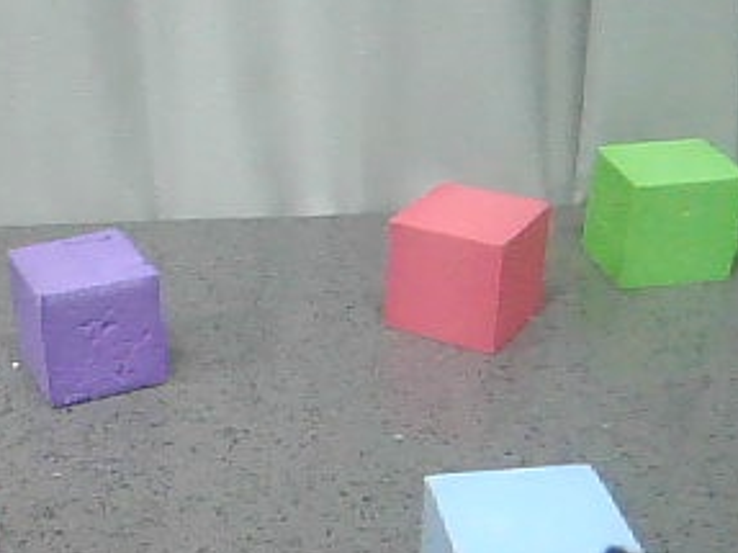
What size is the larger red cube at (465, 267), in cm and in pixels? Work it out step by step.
True size ≈ 8.2 cm
Edges: (460, 344), (472, 187)
Size in the image = √((472 − 460)² + (344 − 187)²) = 157 px
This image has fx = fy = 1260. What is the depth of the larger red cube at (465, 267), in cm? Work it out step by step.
Distance = focal length × true size ÷ size in the image = 1260 × 8.2 ÷ 157 = 65.8 cm
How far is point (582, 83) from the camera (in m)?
0.746
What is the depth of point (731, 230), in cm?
66.9
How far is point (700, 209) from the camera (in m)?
0.661
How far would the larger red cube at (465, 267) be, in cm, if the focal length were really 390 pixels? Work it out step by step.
Distance = focal length × true size ÷ size in the image = 390 × 8.2 ÷ 157 = 20.4 cm
